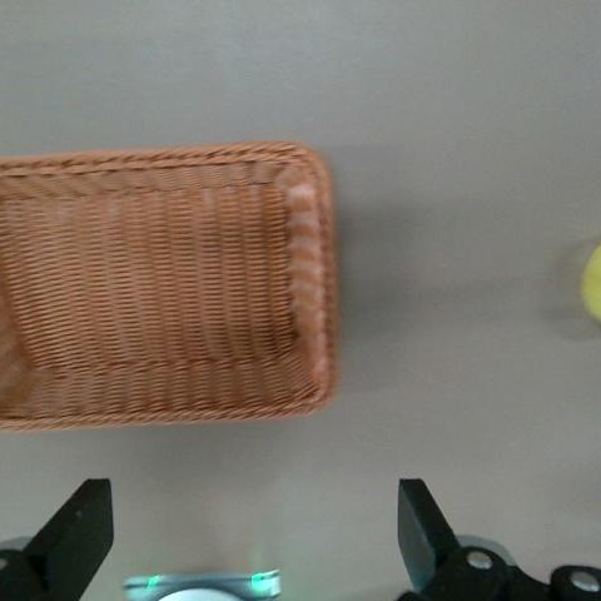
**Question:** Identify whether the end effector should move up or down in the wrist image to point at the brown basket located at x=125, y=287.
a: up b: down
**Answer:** a

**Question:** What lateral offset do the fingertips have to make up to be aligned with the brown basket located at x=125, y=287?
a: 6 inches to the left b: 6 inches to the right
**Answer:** a

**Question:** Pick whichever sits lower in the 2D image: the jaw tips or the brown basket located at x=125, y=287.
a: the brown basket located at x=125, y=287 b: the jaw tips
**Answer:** b

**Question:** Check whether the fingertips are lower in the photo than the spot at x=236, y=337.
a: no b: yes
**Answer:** b

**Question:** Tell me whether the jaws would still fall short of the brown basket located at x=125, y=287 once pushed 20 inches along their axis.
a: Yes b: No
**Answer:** b

